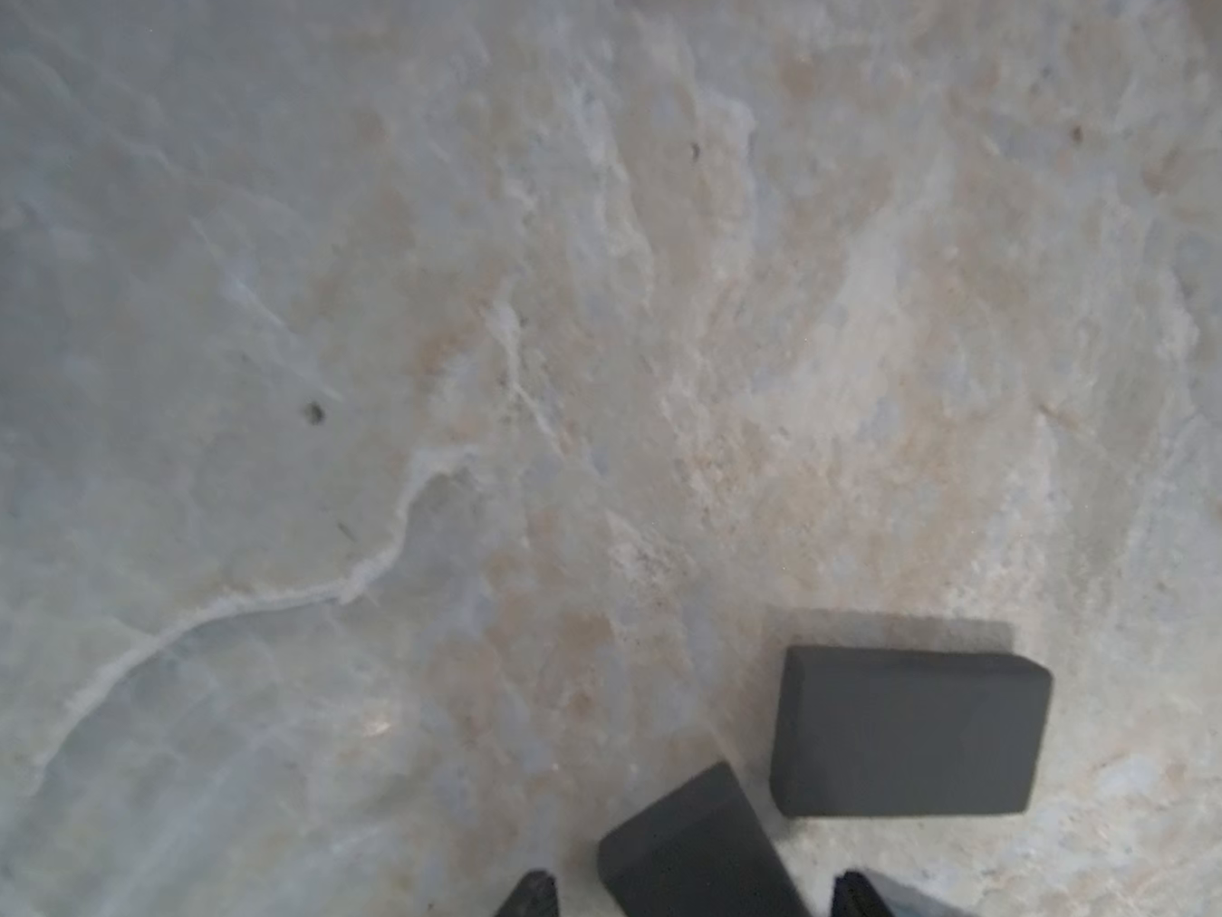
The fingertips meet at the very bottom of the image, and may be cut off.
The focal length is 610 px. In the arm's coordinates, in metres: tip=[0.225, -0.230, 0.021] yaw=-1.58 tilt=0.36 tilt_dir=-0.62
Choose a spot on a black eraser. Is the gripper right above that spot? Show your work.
Black eraser: pixel (906, 731)
Where the gripper would land: (699, 894)
Error right in the picture ≈ 0.033 m
Error up in the picture ≈ 0.023 m
Picture right, in the arm's axes = (cos(yaw), sin(yaw)) = (cos(-1.58), sin(-1.58)) = (-0.009, -1.000)
Picture up, in the arm's axes = (-sin(yaw), cos(yaw)) = (1.000, -0.009)
Move = error right · picture right + error up · picture up = 0.033 · (-0.009, -1.000) + 0.023 · (1.000, -0.009) = (0.023, -0.033) m
New position = tip + move = (0.225, -0.230) + (0.023, -0.033) = (0.248, -0.263) m
Length of the move = √(0.023² + (-0.033)²) = 0.040 m
Lined up (within 0.02 m)? 0.040 ≥ 0.02, so no
